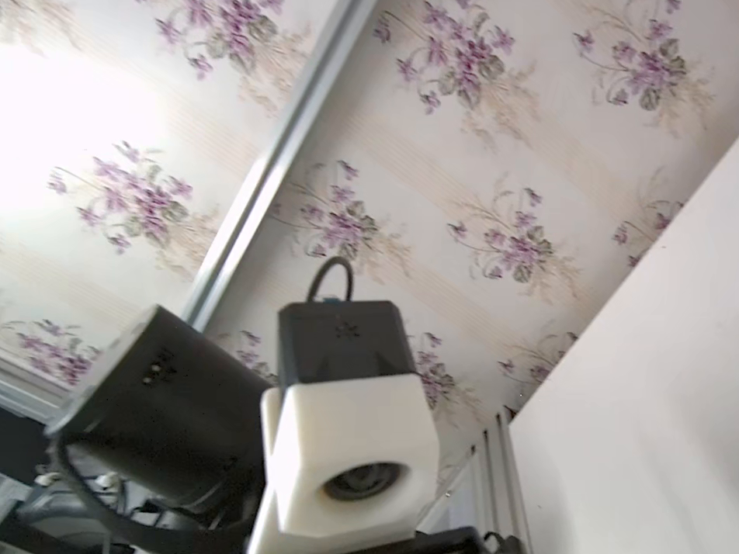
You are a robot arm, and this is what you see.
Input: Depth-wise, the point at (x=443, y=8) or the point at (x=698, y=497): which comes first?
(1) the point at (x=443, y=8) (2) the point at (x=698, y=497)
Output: (2) the point at (x=698, y=497)
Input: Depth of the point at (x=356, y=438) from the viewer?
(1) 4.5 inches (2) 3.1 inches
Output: (1) 4.5 inches
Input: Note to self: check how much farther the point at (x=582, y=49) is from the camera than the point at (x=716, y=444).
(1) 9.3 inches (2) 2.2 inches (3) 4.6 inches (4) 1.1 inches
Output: (1) 9.3 inches
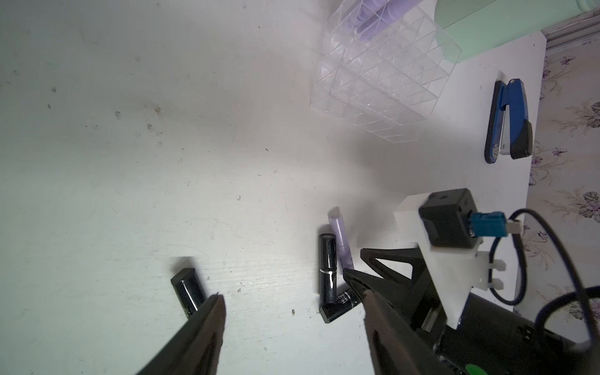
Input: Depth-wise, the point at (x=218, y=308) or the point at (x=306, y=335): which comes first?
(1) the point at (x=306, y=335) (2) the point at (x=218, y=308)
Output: (2) the point at (x=218, y=308)
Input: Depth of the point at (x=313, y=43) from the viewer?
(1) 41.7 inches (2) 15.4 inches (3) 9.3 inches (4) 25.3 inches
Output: (3) 9.3 inches
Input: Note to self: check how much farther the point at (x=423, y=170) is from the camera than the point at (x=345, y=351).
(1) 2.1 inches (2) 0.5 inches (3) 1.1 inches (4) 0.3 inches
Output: (1) 2.1 inches
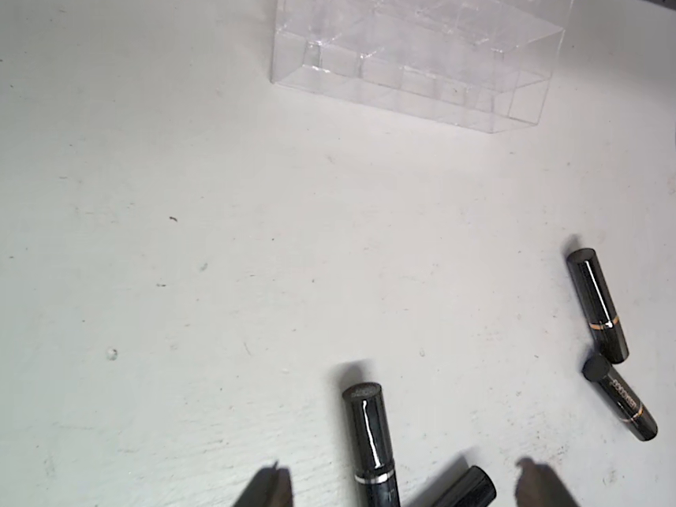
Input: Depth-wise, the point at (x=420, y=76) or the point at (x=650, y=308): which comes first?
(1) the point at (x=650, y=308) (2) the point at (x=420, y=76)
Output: (2) the point at (x=420, y=76)
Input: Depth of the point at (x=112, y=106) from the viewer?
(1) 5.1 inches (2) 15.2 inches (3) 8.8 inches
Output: (3) 8.8 inches
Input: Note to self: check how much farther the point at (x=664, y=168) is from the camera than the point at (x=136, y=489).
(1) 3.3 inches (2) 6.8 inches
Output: (2) 6.8 inches
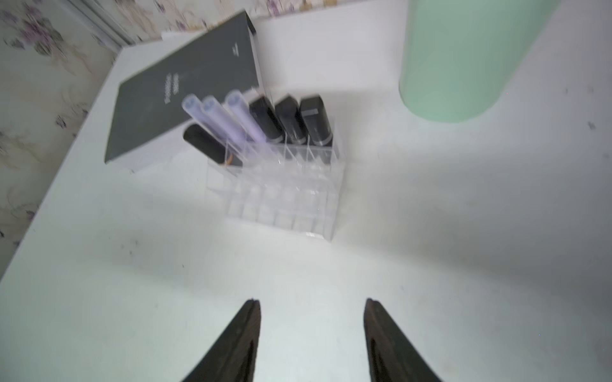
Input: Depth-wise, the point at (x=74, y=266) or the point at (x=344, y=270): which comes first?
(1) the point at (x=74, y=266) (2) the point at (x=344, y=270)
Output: (2) the point at (x=344, y=270)
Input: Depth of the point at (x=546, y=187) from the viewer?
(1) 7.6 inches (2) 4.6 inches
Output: (1) 7.6 inches
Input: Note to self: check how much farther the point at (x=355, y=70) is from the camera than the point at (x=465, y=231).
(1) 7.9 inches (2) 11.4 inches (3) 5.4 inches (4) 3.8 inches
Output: (4) 3.8 inches
